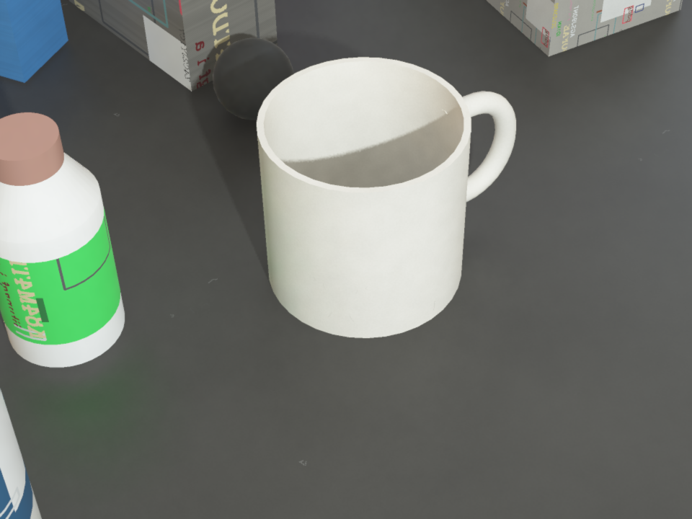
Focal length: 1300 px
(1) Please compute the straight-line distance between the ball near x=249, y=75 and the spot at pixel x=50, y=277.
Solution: Around 7.0 inches.
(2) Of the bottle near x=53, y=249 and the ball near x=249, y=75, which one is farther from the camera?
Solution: The ball.
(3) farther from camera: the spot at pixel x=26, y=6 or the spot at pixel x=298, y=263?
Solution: The spot at pixel x=26, y=6.
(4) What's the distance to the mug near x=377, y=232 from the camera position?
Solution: Around 21.1 inches.
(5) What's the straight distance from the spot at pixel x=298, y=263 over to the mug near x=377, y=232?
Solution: Around 1.8 inches.
